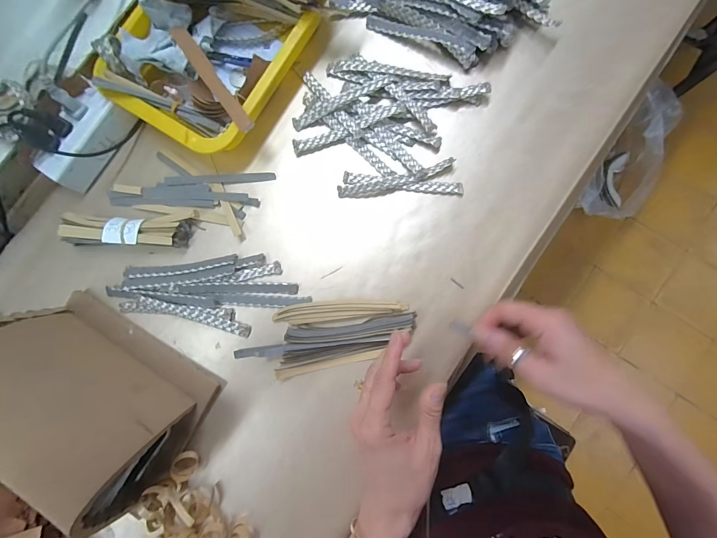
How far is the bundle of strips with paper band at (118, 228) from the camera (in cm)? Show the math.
Opposite edges: (57, 228), (193, 228)
Physical span ~ 15.7 cm
Span in pixels = 193 - 57 = 136 px
Focal length ~ 330 px
Distance from the camera = focal length * physical span / span in pixels = 330 * 15.7 / 136 = 38.1 cm
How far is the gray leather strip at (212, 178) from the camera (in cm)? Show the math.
Opposite edges: (162, 182), (276, 176)
Physical span ~ 13.6 cm
Span in pixels = sqrt((276 - 162)**2 + (182 - 176)**2) = 114 px
Distance from the camera = focal length * physical span / span in pixels = 330 * 13.6 / 114 = 39.4 cm
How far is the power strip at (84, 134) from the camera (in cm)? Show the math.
Opposite edges: (113, 104), (54, 182)
Physical span ~ 11.6 cm
Span in pixels = sqrt((113 - 54)**2 + (182 - 104)**2) = 98 px
Distance from the camera = focal length * physical span / span in pixels = 330 * 11.6 / 98 = 39.1 cm
